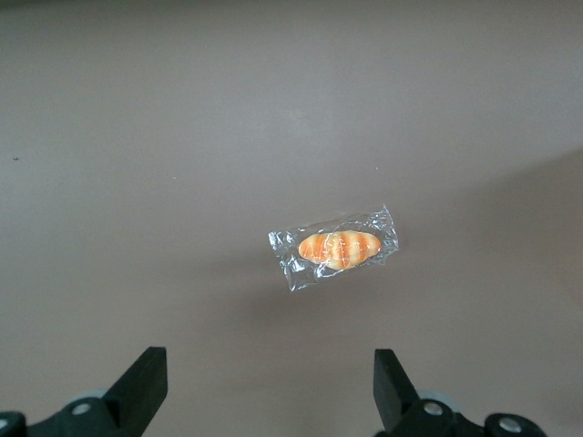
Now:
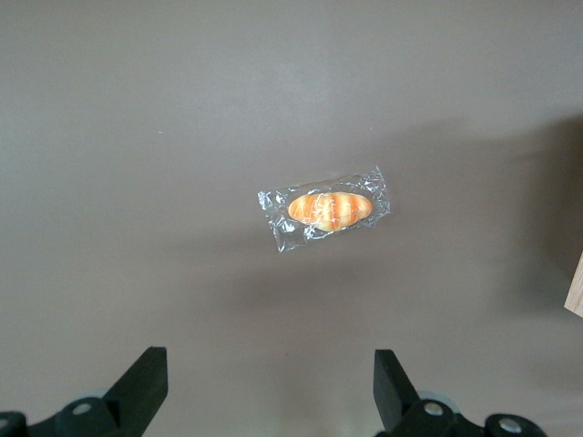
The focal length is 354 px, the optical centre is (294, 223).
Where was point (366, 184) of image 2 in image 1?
[374, 222]
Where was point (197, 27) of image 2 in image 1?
[208, 80]
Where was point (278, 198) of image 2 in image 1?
[288, 239]
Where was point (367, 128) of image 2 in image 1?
[373, 169]
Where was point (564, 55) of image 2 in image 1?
[561, 94]
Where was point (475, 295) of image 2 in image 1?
[489, 330]
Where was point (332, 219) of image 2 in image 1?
[341, 258]
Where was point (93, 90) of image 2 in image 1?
[111, 140]
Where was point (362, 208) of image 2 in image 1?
[370, 247]
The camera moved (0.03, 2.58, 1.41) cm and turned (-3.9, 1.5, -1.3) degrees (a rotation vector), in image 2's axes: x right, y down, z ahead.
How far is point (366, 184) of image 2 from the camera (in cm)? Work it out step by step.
Match in image 1: (374, 222)
Lens distortion: small
With the camera's turn undone = (374, 222) rotated by (3.9, -1.5, 1.3) degrees = (365, 200)
Parallax in y = 200 − 184 = 16 px
Pixels from centre = 200 − 223 = -23 px
Depth = (focal length × move down − pixels from centre × move ahead) ÷ parallax = (354 × 2.58 − (-23) × 1.41) ÷ 16 = (913.32 − (-32.43)) ÷ 16 = 945.75 ÷ 16 = 59.1 cm
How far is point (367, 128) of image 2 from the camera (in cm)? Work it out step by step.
Match in image 1: (373, 169)
Lens distortion: small
With the camera's turn undone = (373, 169) rotated by (3.9, -1.5, 1.3) degrees = (366, 146)
Parallax in y = 146 − 128 = 18 px
Pixels from centre = 146 − 223 = -77 px
Depth = (focal length × move down − pixels from centre × move ahead) ÷ parallax = (354 × 2.58 − (-77) × 1.41) ÷ 18 = (913.32 − (-108.57)) ÷ 18 = 1021.89 ÷ 18 = 56.8 cm
